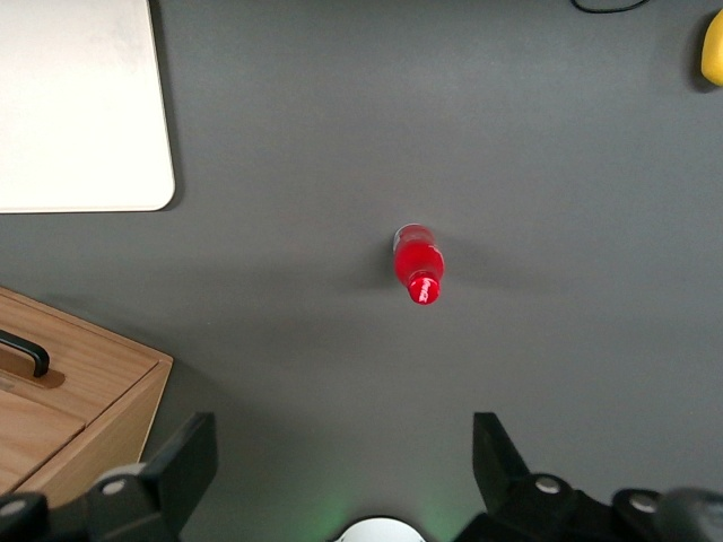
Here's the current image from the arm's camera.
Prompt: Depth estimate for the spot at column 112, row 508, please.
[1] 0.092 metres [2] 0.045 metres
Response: 1

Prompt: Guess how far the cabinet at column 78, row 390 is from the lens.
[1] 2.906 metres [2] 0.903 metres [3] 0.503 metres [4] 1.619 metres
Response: 3

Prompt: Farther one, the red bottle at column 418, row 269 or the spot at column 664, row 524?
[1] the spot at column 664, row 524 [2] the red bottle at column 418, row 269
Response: 2

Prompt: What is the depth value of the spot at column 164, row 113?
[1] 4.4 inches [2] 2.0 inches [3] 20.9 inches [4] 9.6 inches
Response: 3

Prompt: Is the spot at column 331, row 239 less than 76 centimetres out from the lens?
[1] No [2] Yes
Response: 2

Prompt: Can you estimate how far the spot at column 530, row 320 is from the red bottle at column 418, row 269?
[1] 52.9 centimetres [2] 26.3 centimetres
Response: 2

